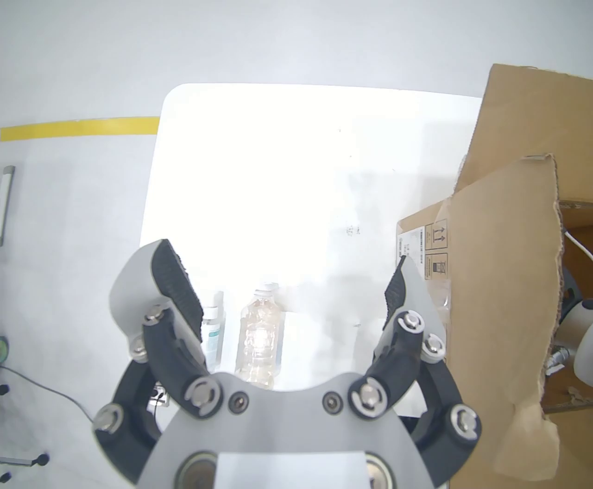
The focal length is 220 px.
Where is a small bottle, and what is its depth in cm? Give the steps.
Location: (260, 318)
Edges: (239, 332), (278, 336)
Size in the image = √((278 - 239)² + (336 - 332)²) = 39 px
Actual size ≈ 6.5 cm
Distance from the camera = focal length · actual size / size in the image = 220 · 6.5 / 39 = 36.7 cm
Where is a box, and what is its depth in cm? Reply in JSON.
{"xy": [503, 250], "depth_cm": 15.6}
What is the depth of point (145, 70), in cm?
114.0
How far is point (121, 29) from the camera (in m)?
1.17
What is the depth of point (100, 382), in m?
1.05
